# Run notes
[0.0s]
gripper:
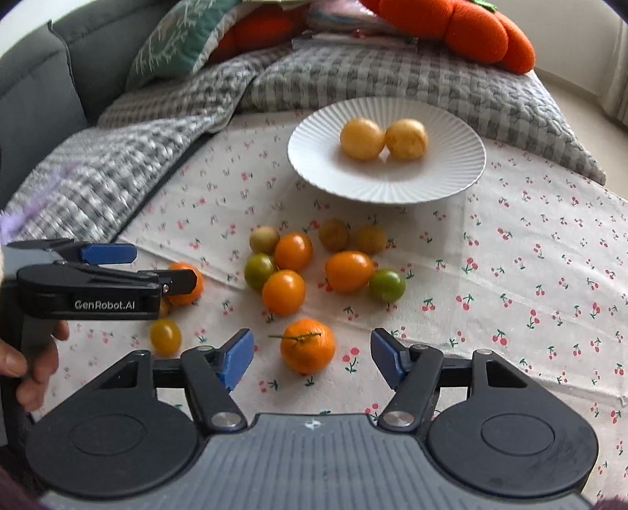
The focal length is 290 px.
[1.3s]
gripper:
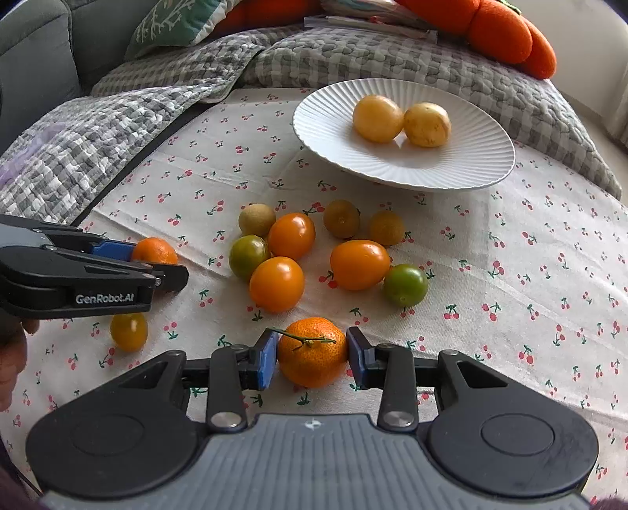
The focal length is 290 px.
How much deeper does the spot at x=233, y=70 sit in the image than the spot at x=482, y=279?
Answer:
around 173 mm
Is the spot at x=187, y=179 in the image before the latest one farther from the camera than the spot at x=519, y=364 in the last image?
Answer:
yes
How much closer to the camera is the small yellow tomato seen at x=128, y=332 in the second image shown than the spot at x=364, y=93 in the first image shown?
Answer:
202 mm
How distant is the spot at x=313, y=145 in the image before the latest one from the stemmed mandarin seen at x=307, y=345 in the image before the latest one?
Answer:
around 224 mm
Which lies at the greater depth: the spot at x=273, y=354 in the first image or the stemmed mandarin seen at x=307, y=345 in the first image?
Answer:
the spot at x=273, y=354 in the first image
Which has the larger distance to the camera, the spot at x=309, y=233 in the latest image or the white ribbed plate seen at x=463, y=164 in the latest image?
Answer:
the white ribbed plate seen at x=463, y=164 in the latest image
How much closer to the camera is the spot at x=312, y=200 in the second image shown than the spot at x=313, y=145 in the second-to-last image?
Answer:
67 mm
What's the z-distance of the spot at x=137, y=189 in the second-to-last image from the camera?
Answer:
around 337 mm
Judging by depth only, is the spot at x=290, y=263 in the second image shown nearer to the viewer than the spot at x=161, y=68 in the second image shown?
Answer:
yes
